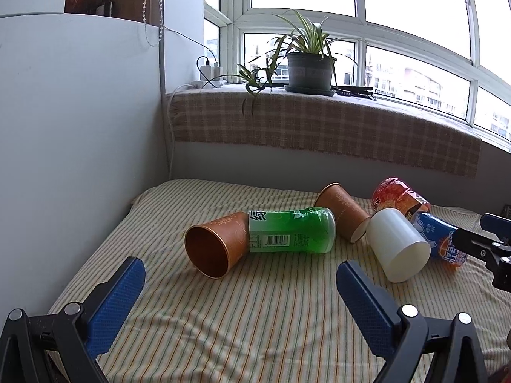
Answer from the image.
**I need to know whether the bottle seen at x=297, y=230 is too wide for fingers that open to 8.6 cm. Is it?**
no

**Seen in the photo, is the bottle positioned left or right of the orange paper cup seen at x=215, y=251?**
right

